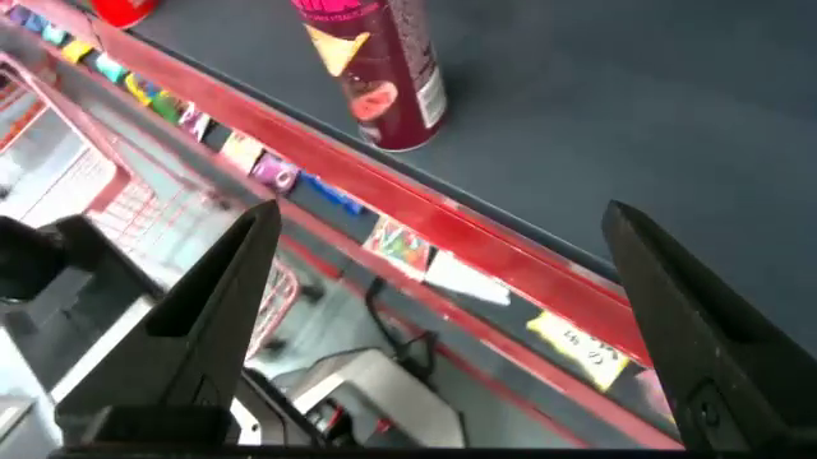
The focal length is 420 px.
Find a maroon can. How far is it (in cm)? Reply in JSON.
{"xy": [367, 32], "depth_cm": 21.3}
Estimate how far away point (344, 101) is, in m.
0.329
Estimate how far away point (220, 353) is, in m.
0.087
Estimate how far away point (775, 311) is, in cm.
19.8
